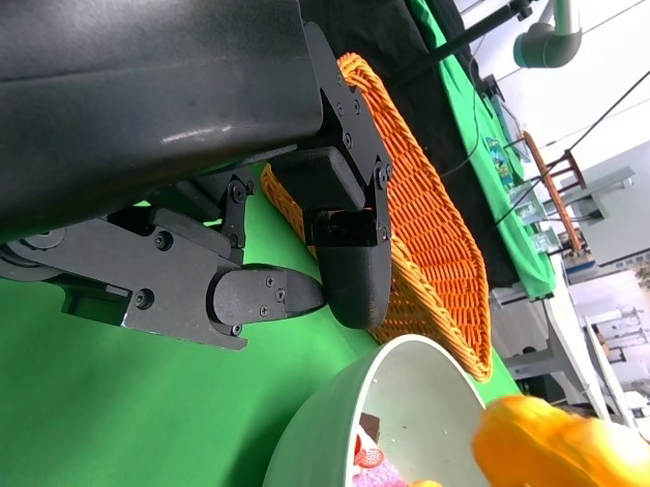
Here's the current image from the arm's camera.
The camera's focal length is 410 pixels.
- What is the depth value of the point at (347,428)?
A. 81 cm B. 37 cm C. 8 cm D. 17 cm
- D
- Work out how far the point at (557,17) is from the camera's viewpoint.
A. 122 cm B. 85 cm C. 59 cm D. 175 cm
- A
- In this picture, how far from the camera is the point at (270,271)?
A. 3 cm B. 1 cm C. 6 cm D. 13 cm
- D
- Work out which of the point at (413,241) and the point at (626,287) is closer to the camera.
A. the point at (413,241) B. the point at (626,287)
- A
- From where this photo was taken, how far away is the point at (630,286)?
A. 560 cm B. 1198 cm C. 262 cm
- A
